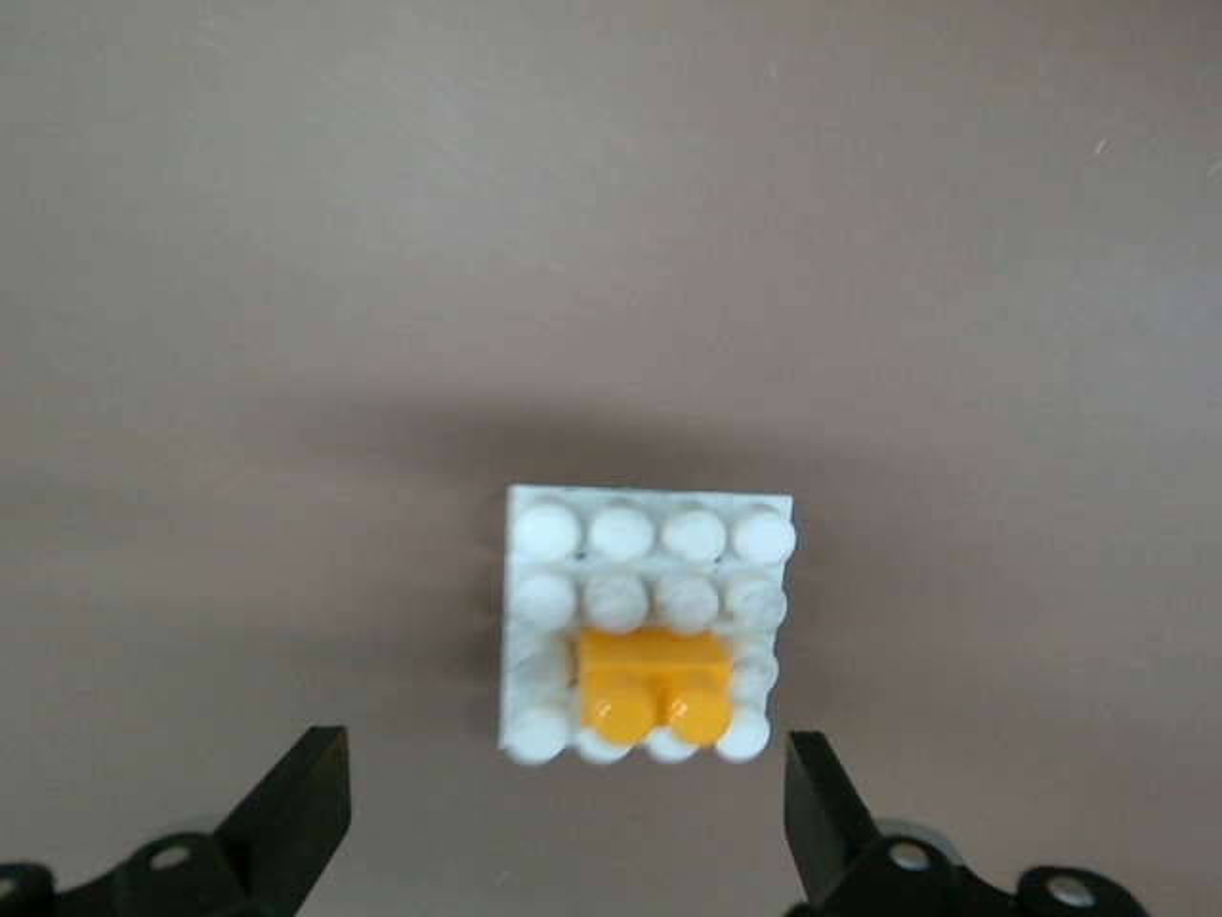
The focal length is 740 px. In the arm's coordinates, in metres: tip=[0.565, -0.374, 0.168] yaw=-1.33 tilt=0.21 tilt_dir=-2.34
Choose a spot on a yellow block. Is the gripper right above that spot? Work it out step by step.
Yellow block: pixel (652, 677)
Going straight down, the gripper lands at: (549, 519)
Gap right in the picture ~ 0.039 m
Gap up in the picture ~ -0.062 m
Picture right, in the arm's axes = (cos(yaw), sin(yaw)) = (cos(-1.33), sin(-1.33)) = (0.238, -0.971)
Picture up, in the arm's axes = (-sin(yaw), cos(yaw)) = (0.971, 0.238)
Move = gap right * picture right + gap up * picture up = 0.039 * (0.238, -0.971) + (-0.062) * (0.971, 0.238) = (-0.051, -0.053) m
Goal = tip + move = (0.565, -0.374) + (-0.051, -0.053) = (0.514, -0.427) m
Distance to move = sqrt((-0.051)**2 + (-0.053)**2) = 0.074 m
Lined up (within 0.02 m)? 0.074 >= 0.02, so no
